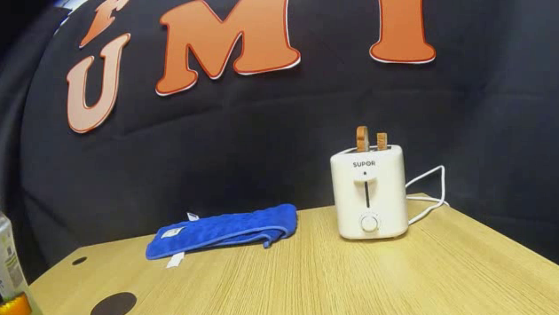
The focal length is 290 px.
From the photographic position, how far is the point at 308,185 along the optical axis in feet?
2.459

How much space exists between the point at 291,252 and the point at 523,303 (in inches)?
15.53

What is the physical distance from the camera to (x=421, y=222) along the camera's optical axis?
20.45 inches

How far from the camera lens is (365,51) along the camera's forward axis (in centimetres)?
69.5

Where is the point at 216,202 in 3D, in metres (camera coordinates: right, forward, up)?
(-0.176, 0.772, -0.131)

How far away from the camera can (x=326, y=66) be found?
70.6 centimetres

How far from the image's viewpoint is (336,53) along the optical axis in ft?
2.297

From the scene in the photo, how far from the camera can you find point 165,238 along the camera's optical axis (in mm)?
628

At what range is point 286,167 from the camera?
747mm

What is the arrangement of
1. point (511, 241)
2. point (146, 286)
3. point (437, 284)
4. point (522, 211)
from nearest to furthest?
point (437, 284)
point (511, 241)
point (146, 286)
point (522, 211)

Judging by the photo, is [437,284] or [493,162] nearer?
[437,284]

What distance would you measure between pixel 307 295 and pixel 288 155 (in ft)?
1.538

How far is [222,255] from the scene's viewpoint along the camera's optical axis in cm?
54.4

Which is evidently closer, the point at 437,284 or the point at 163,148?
the point at 437,284

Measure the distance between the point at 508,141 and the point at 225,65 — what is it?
813 millimetres

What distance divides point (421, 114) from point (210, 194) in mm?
626

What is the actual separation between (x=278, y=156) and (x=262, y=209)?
0.548 feet

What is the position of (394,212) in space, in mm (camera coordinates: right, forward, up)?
(197, 451, -104)

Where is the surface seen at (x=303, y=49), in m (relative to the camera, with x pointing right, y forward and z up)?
(0.038, 0.701, 0.325)

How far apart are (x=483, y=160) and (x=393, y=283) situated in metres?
0.615

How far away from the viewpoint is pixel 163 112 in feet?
2.456

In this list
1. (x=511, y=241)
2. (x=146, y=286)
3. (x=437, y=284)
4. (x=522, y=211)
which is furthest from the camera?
(x=522, y=211)

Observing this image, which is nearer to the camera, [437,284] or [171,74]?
[437,284]
